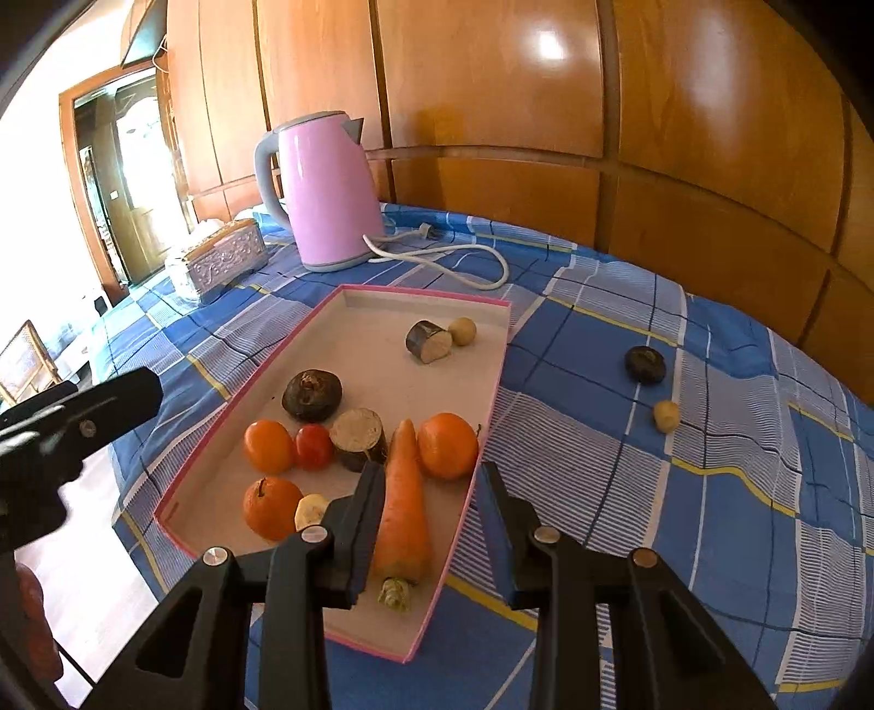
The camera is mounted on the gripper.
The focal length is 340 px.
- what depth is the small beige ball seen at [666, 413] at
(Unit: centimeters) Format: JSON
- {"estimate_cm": 21.9}
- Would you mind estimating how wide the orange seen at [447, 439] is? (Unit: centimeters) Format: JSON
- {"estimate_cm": 3.5}
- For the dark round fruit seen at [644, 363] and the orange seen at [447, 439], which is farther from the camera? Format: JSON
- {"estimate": "dark round fruit"}
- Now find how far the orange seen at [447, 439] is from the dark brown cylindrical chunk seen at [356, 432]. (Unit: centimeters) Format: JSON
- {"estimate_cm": 5.9}
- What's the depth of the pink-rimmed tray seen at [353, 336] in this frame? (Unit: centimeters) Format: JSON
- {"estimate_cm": 33.0}
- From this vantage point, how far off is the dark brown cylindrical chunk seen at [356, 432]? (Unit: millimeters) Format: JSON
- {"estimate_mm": 207}
